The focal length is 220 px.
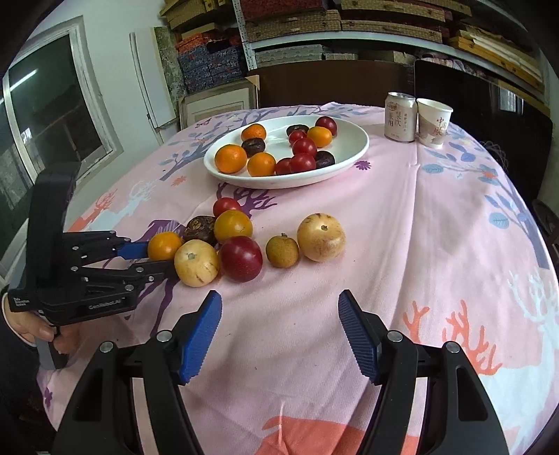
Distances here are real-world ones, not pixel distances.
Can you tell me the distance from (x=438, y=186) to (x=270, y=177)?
21.6 centimetres

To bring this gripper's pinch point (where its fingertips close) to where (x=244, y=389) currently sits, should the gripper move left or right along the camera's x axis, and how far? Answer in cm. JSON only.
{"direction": "left", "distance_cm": 2.6}

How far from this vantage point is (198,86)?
1209 mm

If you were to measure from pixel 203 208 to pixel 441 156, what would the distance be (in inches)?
15.22

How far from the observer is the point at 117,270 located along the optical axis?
137 millimetres

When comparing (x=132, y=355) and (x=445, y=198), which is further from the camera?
(x=445, y=198)

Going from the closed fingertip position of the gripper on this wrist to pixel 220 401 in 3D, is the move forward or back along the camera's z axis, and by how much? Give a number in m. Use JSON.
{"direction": "back", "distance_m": 0.018}

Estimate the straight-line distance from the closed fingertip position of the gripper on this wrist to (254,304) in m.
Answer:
0.046

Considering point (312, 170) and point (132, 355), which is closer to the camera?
point (132, 355)

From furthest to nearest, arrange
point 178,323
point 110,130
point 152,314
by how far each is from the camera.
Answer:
1. point 110,130
2. point 152,314
3. point 178,323

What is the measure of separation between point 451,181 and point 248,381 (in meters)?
0.330

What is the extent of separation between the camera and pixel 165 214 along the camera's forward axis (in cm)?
27.7

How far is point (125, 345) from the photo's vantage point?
14.6cm

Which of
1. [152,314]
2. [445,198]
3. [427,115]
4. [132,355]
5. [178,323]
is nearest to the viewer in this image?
[132,355]

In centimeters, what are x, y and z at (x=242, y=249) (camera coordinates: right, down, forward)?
(-3.0, 0.8, 16.6)

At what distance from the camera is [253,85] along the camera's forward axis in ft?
3.267

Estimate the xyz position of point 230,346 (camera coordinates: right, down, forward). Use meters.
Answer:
(-0.037, 0.080, 0.143)

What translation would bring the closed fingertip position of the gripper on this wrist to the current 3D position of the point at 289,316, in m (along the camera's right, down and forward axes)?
(0.005, 0.022, 0.024)

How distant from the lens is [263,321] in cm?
15.5

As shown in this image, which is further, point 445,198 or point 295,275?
point 445,198

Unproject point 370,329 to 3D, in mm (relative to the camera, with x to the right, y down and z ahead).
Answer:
(37, 38, 79)

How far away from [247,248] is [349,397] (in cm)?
13.2

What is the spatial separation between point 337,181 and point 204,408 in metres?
0.272

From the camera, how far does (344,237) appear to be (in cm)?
17.0

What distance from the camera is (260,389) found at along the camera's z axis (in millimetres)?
117

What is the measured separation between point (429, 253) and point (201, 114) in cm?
150.8

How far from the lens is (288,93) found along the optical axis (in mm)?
1005
